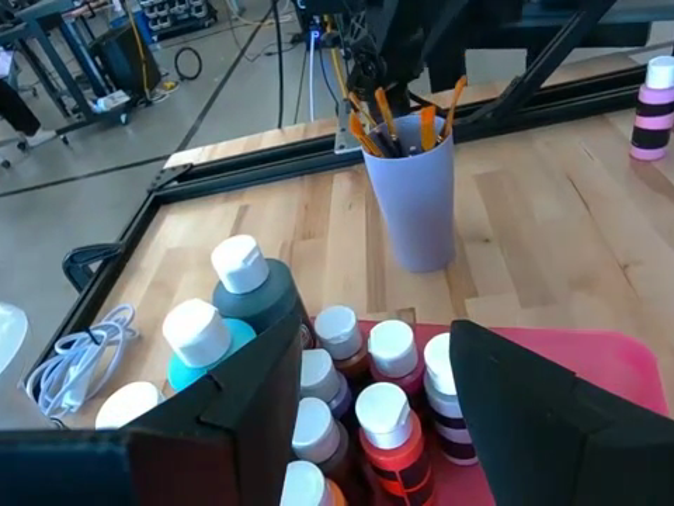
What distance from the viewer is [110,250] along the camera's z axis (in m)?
0.571

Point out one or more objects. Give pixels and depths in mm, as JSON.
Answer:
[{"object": "bottles", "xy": [374, 409], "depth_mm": 228}, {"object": "larger teal bottle", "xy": [254, 290], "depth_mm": 259}]

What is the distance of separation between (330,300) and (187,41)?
5.502m

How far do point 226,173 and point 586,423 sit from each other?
0.659 meters

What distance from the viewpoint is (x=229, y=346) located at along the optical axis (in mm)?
230

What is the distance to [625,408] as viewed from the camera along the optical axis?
6.4cm

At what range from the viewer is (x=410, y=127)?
0.386 meters

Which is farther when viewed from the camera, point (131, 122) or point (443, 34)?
point (131, 122)

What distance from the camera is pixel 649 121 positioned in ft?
1.495

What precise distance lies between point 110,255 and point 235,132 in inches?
110.30

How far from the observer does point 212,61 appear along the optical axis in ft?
15.741

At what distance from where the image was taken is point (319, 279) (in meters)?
0.470

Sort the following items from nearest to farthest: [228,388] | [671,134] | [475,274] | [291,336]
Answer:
[228,388]
[291,336]
[475,274]
[671,134]

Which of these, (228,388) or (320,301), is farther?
(320,301)

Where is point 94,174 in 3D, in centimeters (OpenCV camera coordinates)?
(-174.6, -56.0, 325.3)

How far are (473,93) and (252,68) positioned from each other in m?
4.072

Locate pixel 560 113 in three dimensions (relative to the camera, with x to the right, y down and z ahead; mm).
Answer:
(284, -178, 577)

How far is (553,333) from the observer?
27.6 cm
